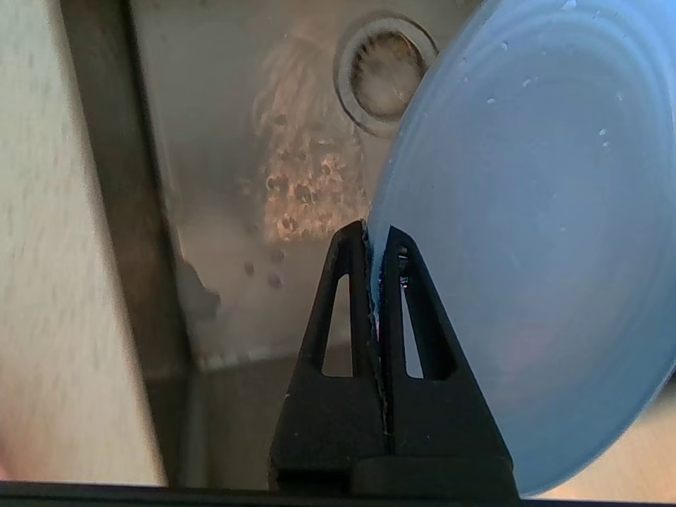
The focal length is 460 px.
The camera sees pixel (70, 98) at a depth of 200 millimetres.
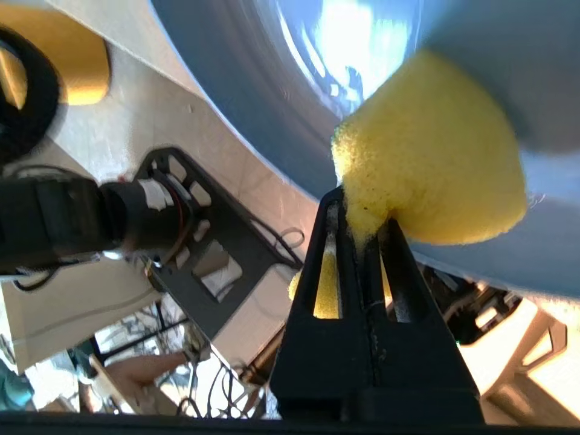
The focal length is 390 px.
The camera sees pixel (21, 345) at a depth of 1361 millimetres.
